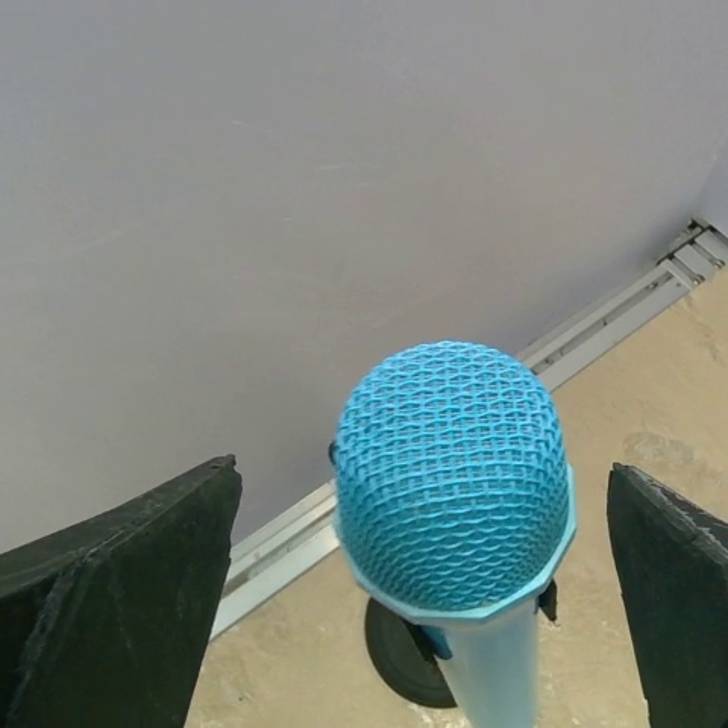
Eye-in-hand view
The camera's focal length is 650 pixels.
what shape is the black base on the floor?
round, like a disc
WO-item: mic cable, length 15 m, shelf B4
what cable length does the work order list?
15 m
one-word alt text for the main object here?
Microphone
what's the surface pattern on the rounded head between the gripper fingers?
It has a woven wire mesh pattern.
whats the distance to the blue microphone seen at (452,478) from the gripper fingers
4.3 centimetres
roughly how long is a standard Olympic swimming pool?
50 metres
